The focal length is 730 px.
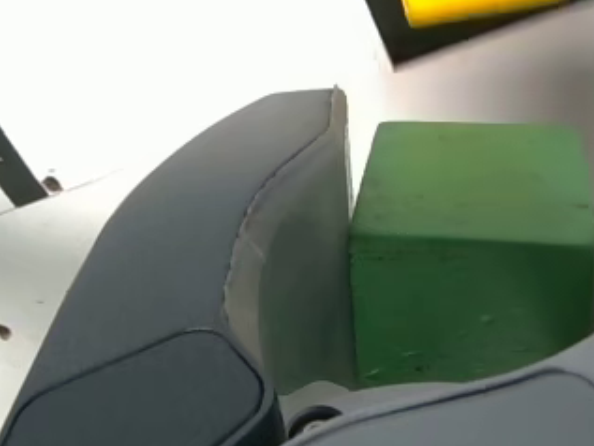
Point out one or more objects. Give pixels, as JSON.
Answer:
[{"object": "green cube", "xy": [471, 242]}]

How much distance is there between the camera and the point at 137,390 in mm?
72

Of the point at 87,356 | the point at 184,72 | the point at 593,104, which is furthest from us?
the point at 184,72

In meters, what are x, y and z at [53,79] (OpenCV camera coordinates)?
(-0.100, -0.060, 0.304)

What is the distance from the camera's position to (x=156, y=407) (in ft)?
0.231

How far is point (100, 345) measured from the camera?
0.077 meters

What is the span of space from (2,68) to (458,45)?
0.610 ft

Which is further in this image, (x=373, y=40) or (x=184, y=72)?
(x=184, y=72)

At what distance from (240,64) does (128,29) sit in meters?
0.046

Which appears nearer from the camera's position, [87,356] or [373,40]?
[87,356]

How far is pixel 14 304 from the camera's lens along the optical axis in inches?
15.02

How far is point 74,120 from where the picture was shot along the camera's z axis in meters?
0.313

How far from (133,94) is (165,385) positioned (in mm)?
244

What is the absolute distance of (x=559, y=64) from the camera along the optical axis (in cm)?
25.7

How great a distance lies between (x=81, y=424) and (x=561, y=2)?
0.228 m

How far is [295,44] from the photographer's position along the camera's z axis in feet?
0.898

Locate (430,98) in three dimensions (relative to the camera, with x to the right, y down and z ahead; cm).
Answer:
(5.1, -4.8, 27.5)

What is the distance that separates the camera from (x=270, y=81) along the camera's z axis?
0.933ft
